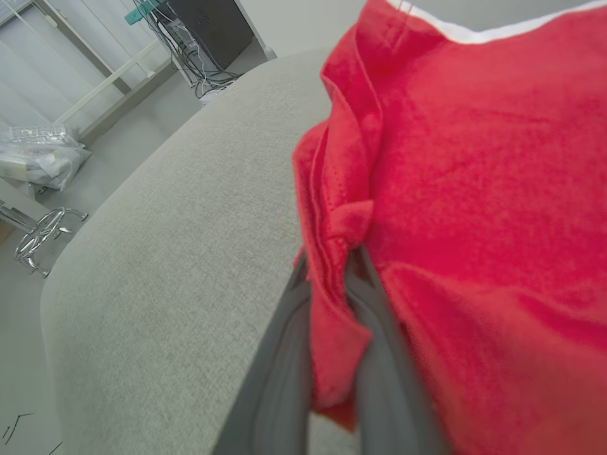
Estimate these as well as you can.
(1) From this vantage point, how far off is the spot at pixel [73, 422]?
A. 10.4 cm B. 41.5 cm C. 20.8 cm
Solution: C
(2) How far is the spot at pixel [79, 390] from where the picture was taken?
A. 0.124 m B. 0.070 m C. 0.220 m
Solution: C
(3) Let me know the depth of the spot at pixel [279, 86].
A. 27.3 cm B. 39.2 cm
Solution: B
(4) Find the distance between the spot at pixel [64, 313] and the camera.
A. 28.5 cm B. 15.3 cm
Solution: A
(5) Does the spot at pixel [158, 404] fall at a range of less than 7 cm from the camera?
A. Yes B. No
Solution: B
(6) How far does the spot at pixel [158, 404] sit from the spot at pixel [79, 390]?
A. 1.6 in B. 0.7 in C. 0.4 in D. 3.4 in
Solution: D
